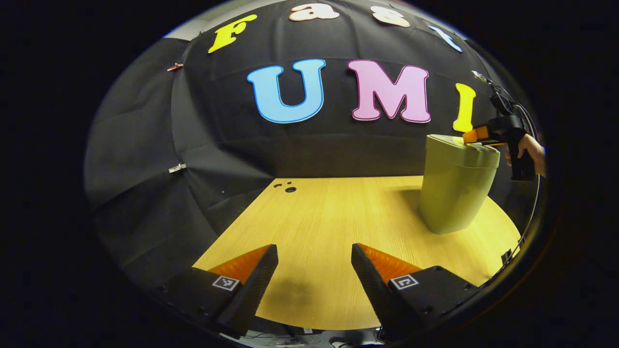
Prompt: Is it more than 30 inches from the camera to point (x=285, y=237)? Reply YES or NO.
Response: NO

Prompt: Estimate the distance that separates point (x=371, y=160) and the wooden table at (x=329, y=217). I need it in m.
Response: 0.366 meters

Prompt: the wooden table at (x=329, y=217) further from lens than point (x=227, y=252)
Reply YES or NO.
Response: YES

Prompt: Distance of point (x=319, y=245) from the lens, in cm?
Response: 38.6 centimeters

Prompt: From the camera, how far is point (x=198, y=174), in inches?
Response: 24.9 inches

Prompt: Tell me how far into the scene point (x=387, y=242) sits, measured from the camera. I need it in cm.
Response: 35.8 centimeters

